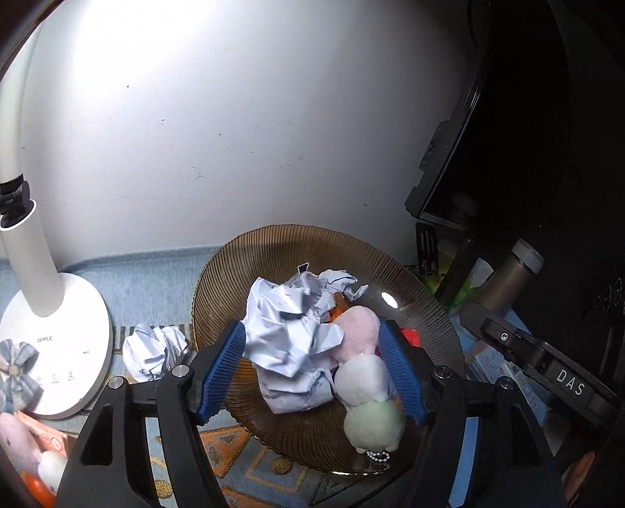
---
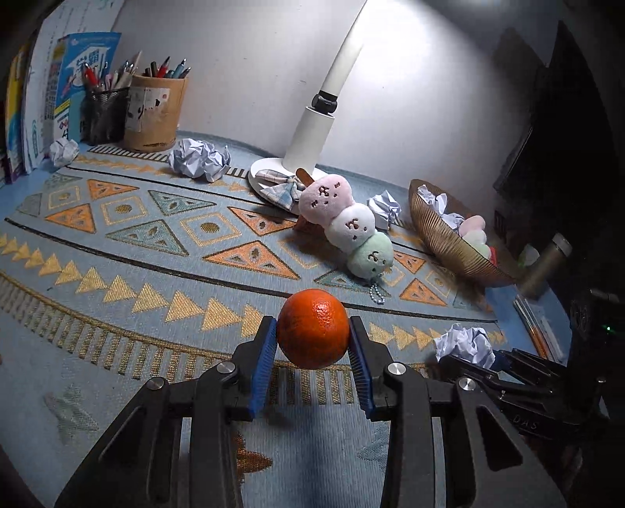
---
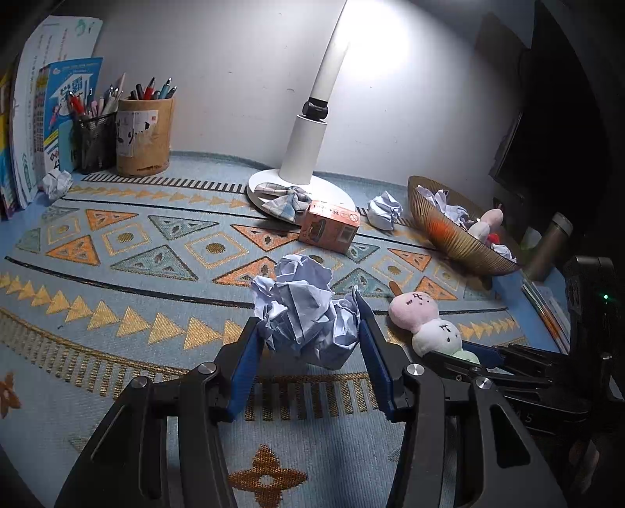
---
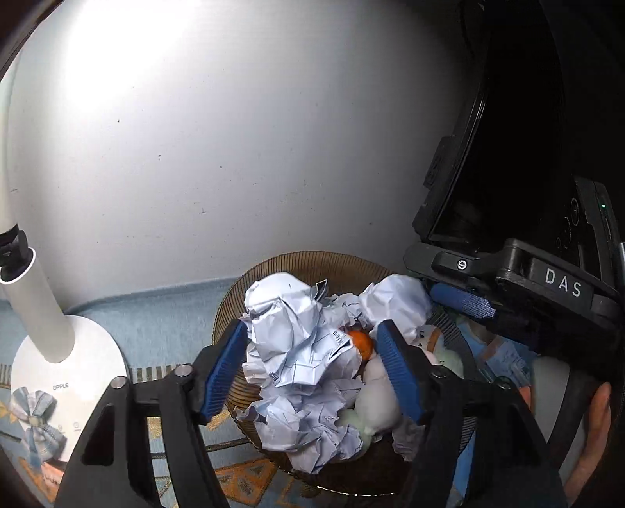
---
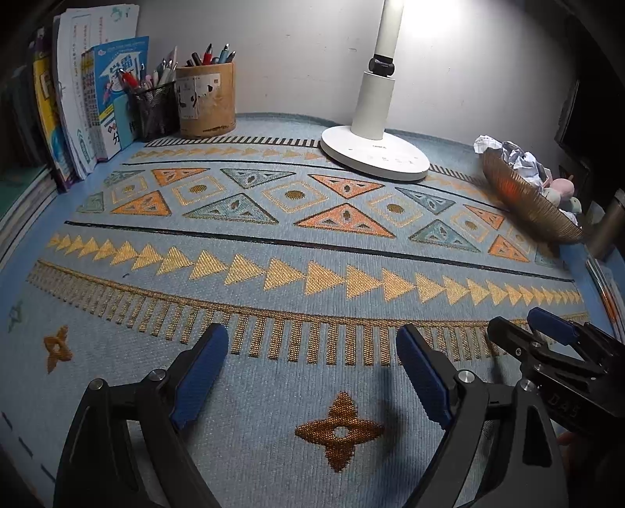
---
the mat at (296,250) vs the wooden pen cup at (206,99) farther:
The wooden pen cup.
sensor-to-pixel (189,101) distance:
10.2 inches.
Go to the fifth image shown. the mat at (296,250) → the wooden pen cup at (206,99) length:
10.9 inches.
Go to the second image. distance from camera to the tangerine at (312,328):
4.1 inches.
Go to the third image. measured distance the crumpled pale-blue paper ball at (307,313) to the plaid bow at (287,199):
7.0 inches.
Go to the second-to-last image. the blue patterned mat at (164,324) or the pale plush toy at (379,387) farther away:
The blue patterned mat.
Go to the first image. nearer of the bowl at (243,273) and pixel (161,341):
Pixel (161,341).
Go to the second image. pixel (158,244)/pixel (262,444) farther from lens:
Pixel (158,244).
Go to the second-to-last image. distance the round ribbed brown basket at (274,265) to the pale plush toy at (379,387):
6.4 inches.
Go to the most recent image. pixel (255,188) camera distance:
8.8 inches.
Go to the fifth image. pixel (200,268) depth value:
6.1 inches.
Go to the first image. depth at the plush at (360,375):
5.7 inches.
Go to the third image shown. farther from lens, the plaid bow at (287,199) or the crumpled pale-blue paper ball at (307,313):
The plaid bow.
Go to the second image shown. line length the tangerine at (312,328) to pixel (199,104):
16.2 inches.
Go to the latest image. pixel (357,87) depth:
12.5 inches.
